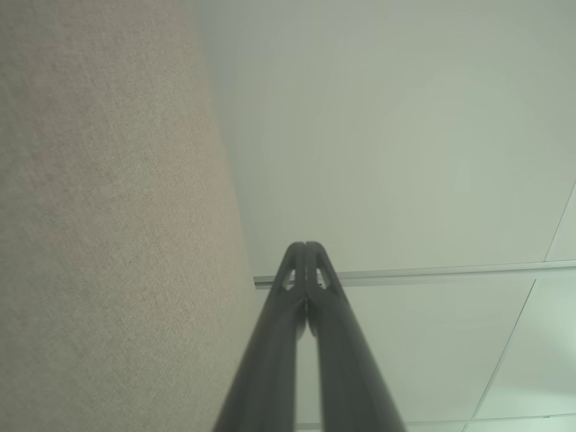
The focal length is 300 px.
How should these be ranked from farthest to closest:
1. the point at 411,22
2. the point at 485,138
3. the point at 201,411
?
1. the point at 485,138
2. the point at 411,22
3. the point at 201,411

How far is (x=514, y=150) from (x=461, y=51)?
243mm

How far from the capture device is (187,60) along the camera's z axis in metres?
0.321

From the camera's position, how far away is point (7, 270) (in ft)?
0.457

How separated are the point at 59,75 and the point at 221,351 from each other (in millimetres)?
328

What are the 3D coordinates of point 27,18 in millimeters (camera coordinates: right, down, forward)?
(-129, -98, 143)

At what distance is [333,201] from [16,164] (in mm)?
614

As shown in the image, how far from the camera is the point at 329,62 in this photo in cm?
55.2

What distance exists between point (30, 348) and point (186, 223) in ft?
0.524

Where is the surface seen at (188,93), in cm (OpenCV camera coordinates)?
(-10.7, -13.1, 31.8)

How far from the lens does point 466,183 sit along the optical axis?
634 millimetres

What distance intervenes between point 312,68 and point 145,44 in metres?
0.387

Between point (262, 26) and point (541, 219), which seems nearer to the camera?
point (262, 26)

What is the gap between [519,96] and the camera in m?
0.535

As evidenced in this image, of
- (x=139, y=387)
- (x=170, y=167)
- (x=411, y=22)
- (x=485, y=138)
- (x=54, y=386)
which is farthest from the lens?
(x=485, y=138)

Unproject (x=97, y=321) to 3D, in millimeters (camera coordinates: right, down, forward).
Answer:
(-117, 65, 189)

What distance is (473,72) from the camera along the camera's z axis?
1.725 ft

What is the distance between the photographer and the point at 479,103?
21.66 inches

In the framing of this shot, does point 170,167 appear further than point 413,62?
No

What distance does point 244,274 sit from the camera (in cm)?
50.4

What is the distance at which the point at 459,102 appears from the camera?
0.555 metres

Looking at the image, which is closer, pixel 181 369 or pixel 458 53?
pixel 181 369

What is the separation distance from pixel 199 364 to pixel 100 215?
0.200 m
